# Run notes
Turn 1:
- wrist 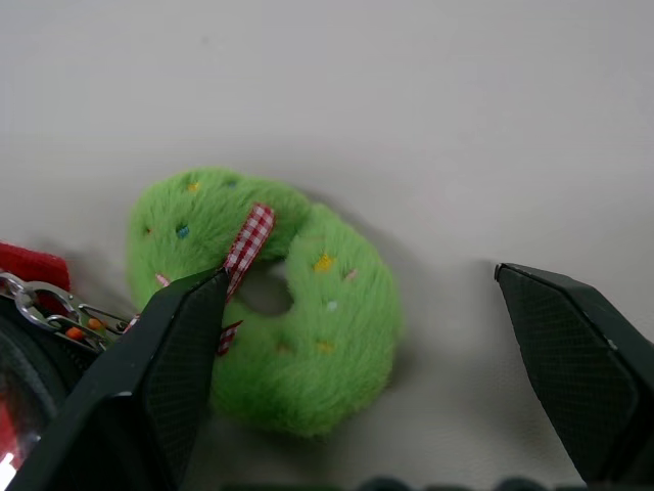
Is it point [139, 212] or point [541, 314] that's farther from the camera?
point [139, 212]
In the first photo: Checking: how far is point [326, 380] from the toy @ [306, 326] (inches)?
0.5 inches
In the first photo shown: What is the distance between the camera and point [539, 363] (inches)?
3.3 inches
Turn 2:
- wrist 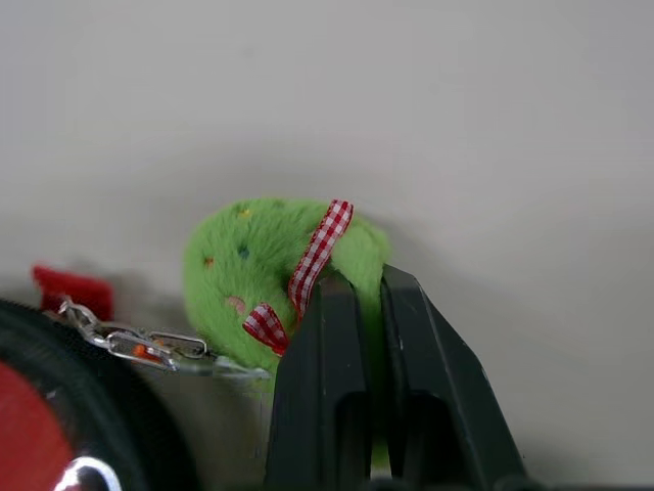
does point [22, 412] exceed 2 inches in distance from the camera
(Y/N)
Y
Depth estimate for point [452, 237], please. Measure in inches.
4.7 inches
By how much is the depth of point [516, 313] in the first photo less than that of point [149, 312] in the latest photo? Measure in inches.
0.9 inches
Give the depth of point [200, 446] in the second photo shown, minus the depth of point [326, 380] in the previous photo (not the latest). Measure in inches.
0.9 inches
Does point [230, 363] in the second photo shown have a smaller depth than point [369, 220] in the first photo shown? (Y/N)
Y
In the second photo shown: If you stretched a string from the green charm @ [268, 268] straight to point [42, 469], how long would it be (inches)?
3.0 inches
